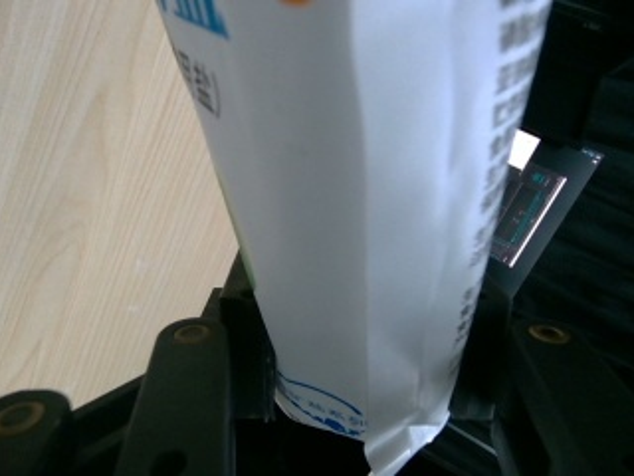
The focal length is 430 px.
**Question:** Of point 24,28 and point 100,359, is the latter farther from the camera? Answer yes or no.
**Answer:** Yes.

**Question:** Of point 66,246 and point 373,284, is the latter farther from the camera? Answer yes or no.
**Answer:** No.

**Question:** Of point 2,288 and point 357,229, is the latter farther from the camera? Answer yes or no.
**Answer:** No.

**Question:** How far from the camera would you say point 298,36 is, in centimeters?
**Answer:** Around 4.2 cm.

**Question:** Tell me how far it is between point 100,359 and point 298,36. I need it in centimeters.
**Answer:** Around 34.6 cm.

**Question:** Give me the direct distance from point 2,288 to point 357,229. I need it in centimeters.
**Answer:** Around 23.0 cm.

